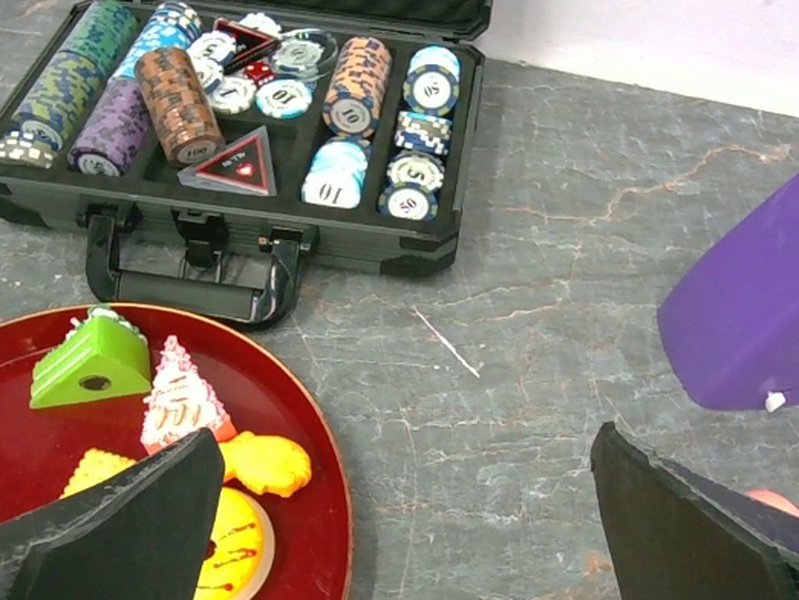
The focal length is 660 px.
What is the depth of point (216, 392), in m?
0.406
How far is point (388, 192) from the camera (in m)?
0.446
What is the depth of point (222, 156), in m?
0.448
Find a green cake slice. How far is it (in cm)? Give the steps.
Pixel: (94, 368)
Opposite edges: (39, 361), (148, 347)
Apparent size = sqrt((148 - 39)^2 + (361 - 347)^2) = 110 px
Actual size ≈ 6.6 cm
Depth = focal length * actual size / apparent size = 660 * 6.6 / 110 = 39.6 cm
